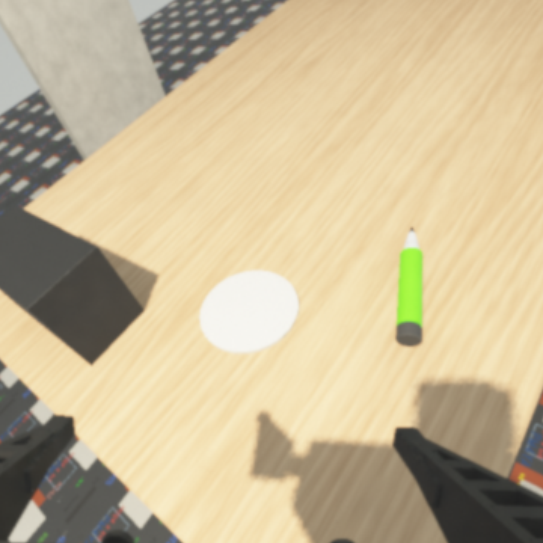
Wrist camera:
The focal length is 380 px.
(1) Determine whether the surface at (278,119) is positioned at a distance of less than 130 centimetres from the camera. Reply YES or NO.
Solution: YES
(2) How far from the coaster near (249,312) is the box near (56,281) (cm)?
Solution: Roughly 16.1 centimetres.
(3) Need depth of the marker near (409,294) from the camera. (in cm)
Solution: It's 30.2 centimetres away.
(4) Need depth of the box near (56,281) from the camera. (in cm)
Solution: Its depth is about 27.8 centimetres.
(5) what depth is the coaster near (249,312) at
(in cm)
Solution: 33.4 centimetres or so.
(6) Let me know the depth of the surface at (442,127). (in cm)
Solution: The camera is 47.4 centimetres from the surface at (442,127).
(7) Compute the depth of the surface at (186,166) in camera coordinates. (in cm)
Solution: 53.3 centimetres.
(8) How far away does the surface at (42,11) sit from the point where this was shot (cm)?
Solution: Roughly 149.6 centimetres from the viewpoint.
